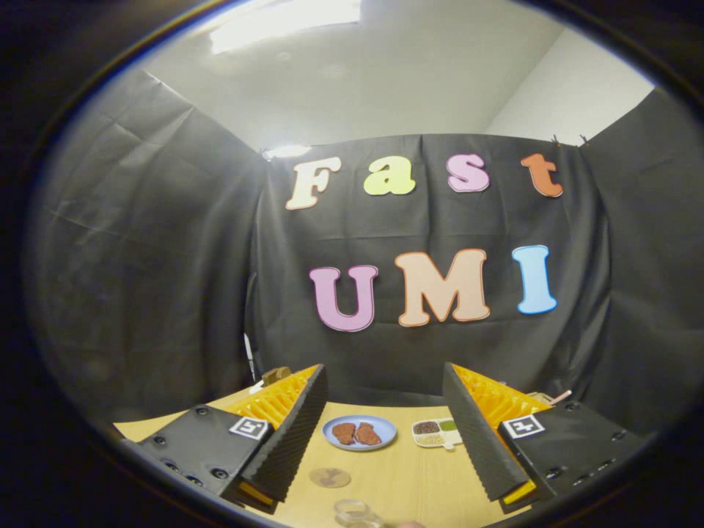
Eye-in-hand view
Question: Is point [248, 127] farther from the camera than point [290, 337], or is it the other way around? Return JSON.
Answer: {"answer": "point [248, 127]"}

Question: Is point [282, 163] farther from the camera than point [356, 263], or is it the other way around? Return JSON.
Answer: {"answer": "point [282, 163]"}

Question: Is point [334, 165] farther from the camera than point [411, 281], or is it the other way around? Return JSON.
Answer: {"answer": "point [334, 165]"}

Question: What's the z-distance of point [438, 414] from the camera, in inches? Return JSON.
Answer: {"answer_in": 22.5}

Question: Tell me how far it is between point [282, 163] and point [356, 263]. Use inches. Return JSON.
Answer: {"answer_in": 32.8}

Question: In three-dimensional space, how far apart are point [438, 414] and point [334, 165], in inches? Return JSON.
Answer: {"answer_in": 49.2}

